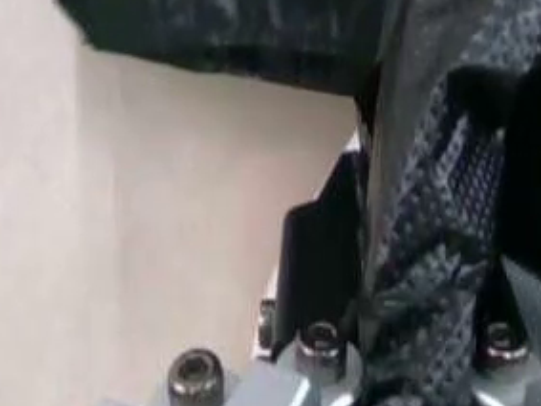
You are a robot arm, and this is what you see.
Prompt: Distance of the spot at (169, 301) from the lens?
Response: 0.401 meters

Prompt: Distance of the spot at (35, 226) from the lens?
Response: 0.369 meters

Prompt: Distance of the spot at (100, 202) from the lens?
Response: 0.368 meters

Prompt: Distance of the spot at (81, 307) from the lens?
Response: 0.394 meters

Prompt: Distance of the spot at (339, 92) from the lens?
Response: 0.309 meters

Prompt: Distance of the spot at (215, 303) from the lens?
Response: 0.405 meters

